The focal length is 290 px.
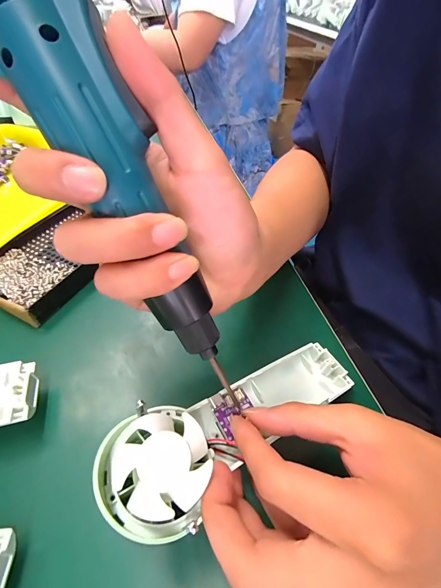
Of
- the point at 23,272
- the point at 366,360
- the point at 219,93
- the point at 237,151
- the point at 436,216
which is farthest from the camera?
the point at 237,151

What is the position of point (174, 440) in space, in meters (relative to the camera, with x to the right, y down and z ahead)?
(-0.024, 0.077, 0.155)

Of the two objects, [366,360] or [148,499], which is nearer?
[148,499]

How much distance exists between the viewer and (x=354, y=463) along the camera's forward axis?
141 millimetres

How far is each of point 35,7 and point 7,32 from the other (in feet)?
0.043

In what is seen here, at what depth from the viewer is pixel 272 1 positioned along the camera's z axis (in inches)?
28.76

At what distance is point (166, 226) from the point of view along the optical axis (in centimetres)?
12.3

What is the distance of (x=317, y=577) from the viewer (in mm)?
113

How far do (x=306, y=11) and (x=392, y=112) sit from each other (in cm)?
177.8

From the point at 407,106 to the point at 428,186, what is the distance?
6.2 cm

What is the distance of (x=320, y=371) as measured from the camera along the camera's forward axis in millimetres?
229

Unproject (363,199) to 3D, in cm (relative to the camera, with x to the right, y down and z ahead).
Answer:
(13.9, -9.2, 28.3)

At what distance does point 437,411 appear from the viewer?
0.903 ft

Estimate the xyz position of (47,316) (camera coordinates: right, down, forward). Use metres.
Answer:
(-0.154, 0.020, 0.260)

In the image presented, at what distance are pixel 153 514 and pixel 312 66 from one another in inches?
84.31

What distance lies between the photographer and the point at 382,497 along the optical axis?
117 millimetres

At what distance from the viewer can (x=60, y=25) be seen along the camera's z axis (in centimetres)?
10.4

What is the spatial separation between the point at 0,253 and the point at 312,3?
191.7 centimetres

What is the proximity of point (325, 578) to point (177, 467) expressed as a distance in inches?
2.93

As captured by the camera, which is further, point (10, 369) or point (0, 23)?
point (10, 369)

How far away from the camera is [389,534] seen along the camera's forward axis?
4.17 inches

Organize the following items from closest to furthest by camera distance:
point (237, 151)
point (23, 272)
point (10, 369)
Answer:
point (10, 369) → point (23, 272) → point (237, 151)

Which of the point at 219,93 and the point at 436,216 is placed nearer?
the point at 436,216
